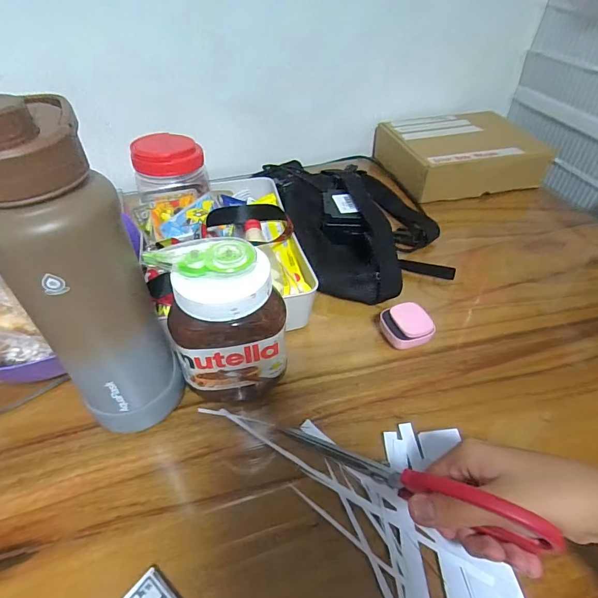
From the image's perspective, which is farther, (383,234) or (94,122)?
(94,122)

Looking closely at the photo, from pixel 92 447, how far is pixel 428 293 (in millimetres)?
449

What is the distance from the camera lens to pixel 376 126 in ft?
2.700

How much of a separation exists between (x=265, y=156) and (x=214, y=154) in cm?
9.1

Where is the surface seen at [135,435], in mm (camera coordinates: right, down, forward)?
(-165, 138, 402)

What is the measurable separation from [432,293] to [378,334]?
0.113 metres

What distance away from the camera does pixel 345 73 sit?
2.411 ft

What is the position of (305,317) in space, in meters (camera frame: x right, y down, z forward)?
(0.008, 0.022, 0.480)

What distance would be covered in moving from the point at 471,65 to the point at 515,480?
0.822 metres

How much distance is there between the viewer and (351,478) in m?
0.369

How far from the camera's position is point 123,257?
295mm

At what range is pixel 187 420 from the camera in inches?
16.27

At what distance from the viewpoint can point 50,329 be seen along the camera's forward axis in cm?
30.0

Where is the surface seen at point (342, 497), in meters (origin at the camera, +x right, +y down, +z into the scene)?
(0.039, 0.178, 0.355)

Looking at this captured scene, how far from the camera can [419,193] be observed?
701mm

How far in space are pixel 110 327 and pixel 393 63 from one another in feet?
2.395

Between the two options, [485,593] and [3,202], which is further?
[485,593]

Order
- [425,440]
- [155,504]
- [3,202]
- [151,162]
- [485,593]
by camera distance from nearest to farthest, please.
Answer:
[3,202]
[485,593]
[155,504]
[425,440]
[151,162]

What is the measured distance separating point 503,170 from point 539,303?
1.060 ft

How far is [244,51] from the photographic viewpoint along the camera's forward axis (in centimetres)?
66.4

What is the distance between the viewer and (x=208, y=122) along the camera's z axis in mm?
695

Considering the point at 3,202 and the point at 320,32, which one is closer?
the point at 3,202

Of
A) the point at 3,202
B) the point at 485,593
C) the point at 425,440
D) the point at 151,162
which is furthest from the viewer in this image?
the point at 151,162
